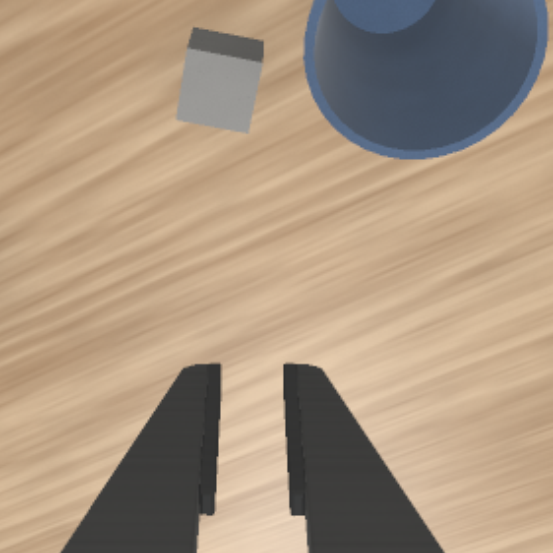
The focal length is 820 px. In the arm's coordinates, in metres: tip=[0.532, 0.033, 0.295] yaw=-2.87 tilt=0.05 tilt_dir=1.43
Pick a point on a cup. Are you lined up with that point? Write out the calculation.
Cup: pixel (422, 34)
Spot straight below the gripper: (264, 17)
Gap right in the image ≈ 0.059 m
Gap up in the image ≈ -0.002 m
Image right, in the arm's axes = (cos(yaw), sin(yaw)) = (cos(-2.87), sin(-2.87)) = (-0.963, -0.268)
Image up, in the arm's axes = (-sin(yaw), cos(yaw)) = (0.268, -0.963)
Move = gap right · image right + gap up · image up = 0.059 · (-0.963, -0.268) + (-0.002) · (0.268, -0.963) = (-0.057, -0.014) m
New position = tip + move = (0.532, 0.033) + (-0.057, -0.014) = (0.475, 0.019) m
Distance to move = √((-0.057)² + (-0.014)²) = 0.059 m
Lined up (within 0.02 m)? 0.059 ≥ 0.02, so no
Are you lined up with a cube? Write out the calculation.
Cube: pixel (221, 79)
Spot straight below the gripper: (264, 17)
Gap right in the image ≈ -0.016 m
Gap up in the image ≈ -0.015 m
Image right, in the arm's axes = (cos(yaw), sin(yaw)) = (cos(-2.87), sin(-2.87)) = (-0.963, -0.268)
Image up, in the arm's axes = (-sin(yaw), cos(yaw)) = (0.268, -0.963)
Move = gap right · image right + gap up · image up = -0.016 · (-0.963, -0.268) + (-0.015) · (0.268, -0.963) = (0.011, 0.019) m
New position = tip + move = (0.532, 0.033) + (0.011, 0.019) = (0.543, 0.052) m
Distance to move = √(0.011² + 0.019²) = 0.022 m
Lined up (within 0.02 m)? 0.022 ≥ 0.02, so no
